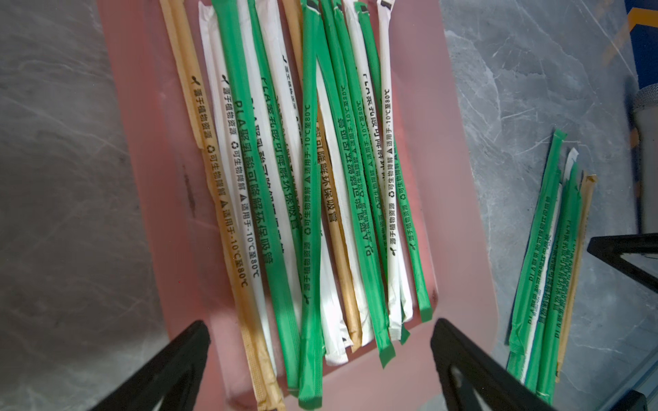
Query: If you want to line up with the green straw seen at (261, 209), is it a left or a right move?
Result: Left, as far as I can tell.
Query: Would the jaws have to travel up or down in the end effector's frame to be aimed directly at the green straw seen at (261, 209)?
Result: In the end effector's frame, pointing straight at the green straw seen at (261, 209) requires the gripper to move up.
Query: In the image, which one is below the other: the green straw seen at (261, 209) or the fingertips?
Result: The fingertips appear below the green straw seen at (261, 209) in the image.
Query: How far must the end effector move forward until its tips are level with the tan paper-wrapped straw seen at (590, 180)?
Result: 0.211 m from the fingertips.
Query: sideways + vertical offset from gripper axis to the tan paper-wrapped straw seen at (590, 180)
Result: Shift 0.342 m to the right and 0.021 m down.
